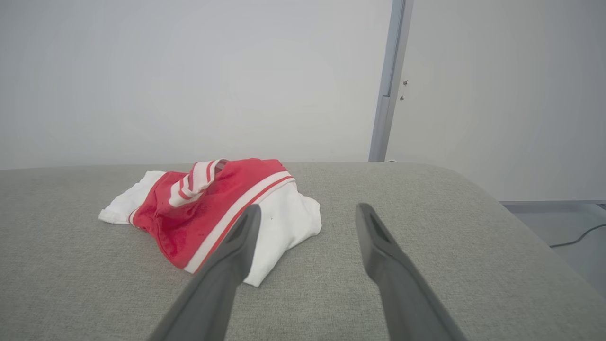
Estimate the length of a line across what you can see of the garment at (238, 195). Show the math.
True size ~ 16.0 cm
Edges: (167, 258), (278, 161)
Size in pixels = sqrt((278 - 167)**2 + (258 - 161)**2) = 147 px
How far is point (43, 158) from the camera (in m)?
0.60
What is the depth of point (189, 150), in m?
0.62
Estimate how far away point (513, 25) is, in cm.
54.0
